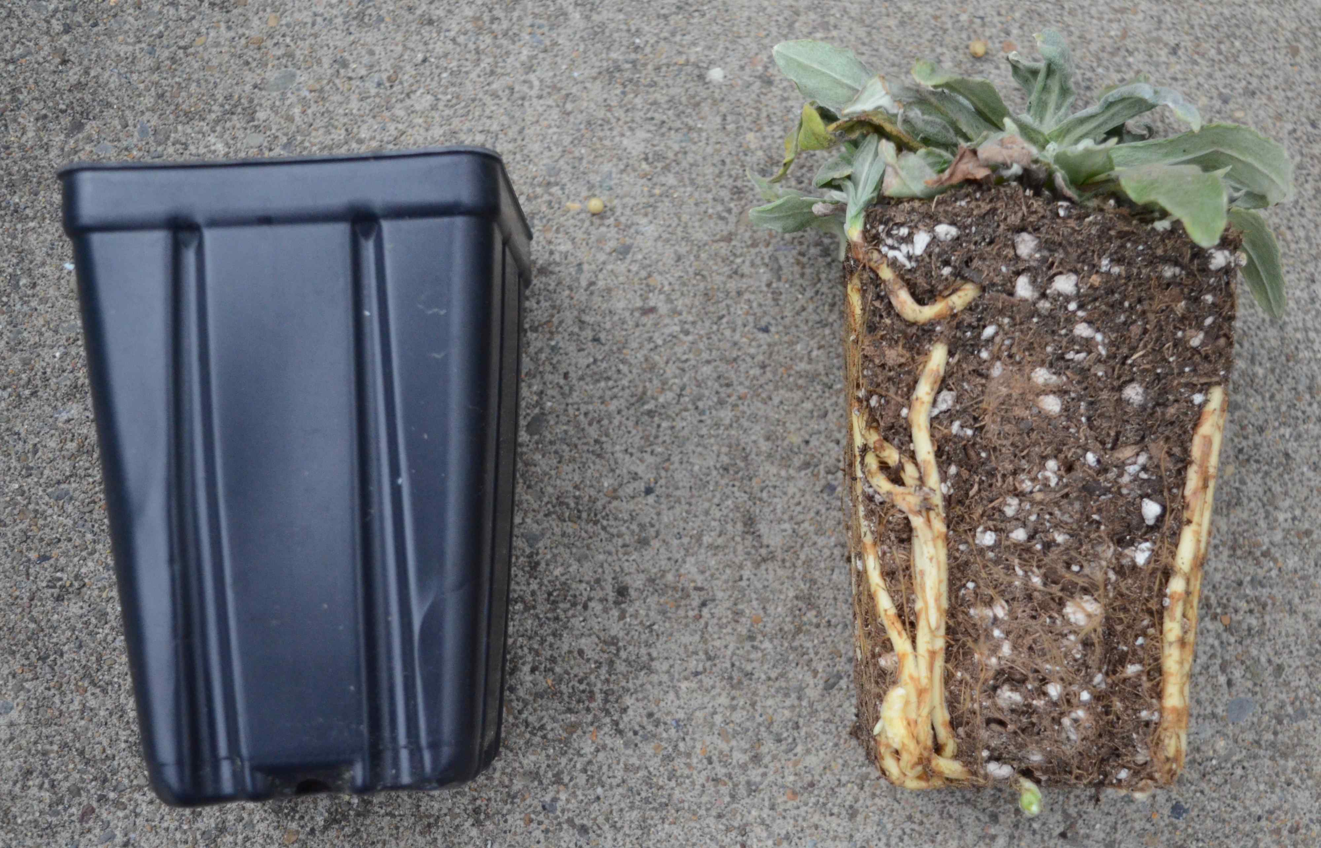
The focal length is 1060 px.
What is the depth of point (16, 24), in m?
0.273
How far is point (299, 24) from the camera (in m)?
0.273
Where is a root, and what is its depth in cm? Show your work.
Pixel: (924, 508)
Edges: (856, 274), (928, 785)
Span in the image = √((928 − 856)² + (785 − 274)²) = 516 px
Actual span ≈ 10.5 cm
Depth = focal length × actual span / span in the image = 1060 × 10.5 / 516 = 21.6 cm
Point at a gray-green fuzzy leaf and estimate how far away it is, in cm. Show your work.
Pixel: (1218, 152)
Edges: (1117, 147), (1292, 175)
Span in the image = √((1292 − 1117)² + (175 − 147)²) = 177 px
Actual span ≈ 3.4 cm
Depth = focal length × actual span / span in the image = 1060 × 3.4 / 177 = 20.4 cm
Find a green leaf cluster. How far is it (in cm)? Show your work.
Pixel: (1020, 146)
Edges: (798, 122), (1290, 185)
Span in the image = √((1290 − 798)² + (185 − 122)²) = 496 px
Actual span ≈ 9.9 cm
Depth = focal length × actual span / span in the image = 1060 × 9.9 / 496 = 21.2 cm
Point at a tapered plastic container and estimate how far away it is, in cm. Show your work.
Pixel: (309, 460)
Edges: (294, 164), (325, 788)
Span in the image = √((325 − 294)² + (788 − 164)²) = 625 px
Actual span ≈ 12.3 cm
Depth = focal length × actual span / span in the image = 1060 × 12.3 / 625 = 20.9 cm
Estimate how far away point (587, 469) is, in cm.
25.9
